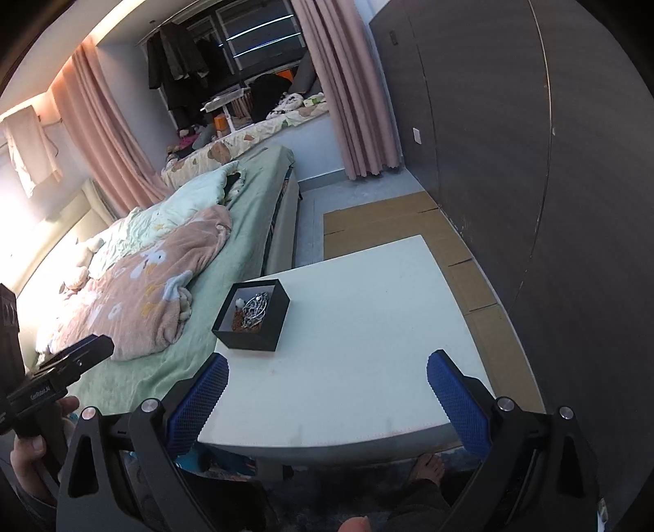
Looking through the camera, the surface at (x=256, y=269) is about 0.75 meters away.
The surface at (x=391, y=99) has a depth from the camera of 1.42 meters.
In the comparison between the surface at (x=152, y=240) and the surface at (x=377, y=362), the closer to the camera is the surface at (x=377, y=362).
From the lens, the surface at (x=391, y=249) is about 0.50 meters away.
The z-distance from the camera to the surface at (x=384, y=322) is 0.39 meters.
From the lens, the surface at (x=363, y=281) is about 0.47 meters away.
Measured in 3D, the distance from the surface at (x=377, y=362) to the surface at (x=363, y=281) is 0.17 meters.
